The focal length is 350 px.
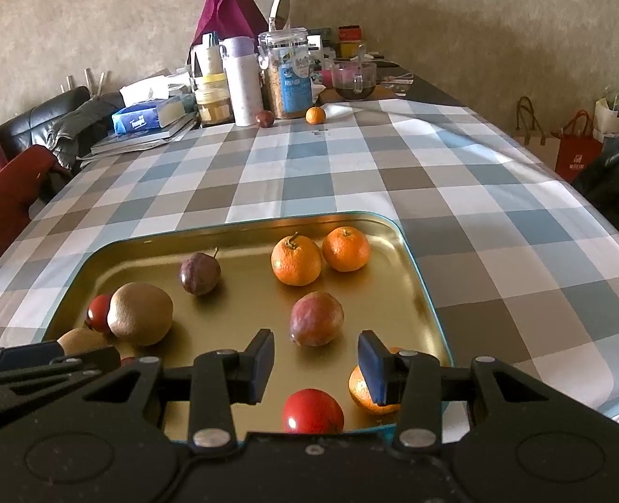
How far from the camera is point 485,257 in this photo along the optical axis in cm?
29.6

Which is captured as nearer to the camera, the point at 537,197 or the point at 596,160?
the point at 537,197

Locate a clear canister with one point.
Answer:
[289, 79]

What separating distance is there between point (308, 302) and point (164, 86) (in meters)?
0.715

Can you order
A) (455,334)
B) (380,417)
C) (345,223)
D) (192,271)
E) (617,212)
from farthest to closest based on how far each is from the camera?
(617,212) > (345,223) > (192,271) > (455,334) > (380,417)

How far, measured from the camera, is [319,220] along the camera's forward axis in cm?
31.7

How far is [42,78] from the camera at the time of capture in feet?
4.901

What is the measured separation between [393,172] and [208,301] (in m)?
0.290

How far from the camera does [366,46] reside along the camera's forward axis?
1532mm

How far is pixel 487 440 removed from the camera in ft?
0.167

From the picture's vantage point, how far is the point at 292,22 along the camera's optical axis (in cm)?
146.0

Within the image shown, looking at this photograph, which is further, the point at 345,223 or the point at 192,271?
the point at 345,223

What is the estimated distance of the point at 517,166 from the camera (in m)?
0.432

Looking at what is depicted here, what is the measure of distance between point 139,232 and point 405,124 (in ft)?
1.556

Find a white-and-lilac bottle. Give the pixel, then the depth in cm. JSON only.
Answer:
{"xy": [239, 84], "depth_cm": 63.2}

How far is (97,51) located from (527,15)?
2403 mm

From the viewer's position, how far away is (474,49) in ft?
4.919

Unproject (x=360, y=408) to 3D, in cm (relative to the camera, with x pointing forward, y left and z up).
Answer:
(19.8, -3.1, -9.6)

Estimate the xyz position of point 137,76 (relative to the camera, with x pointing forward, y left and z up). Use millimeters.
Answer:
(1582, 943, 955)
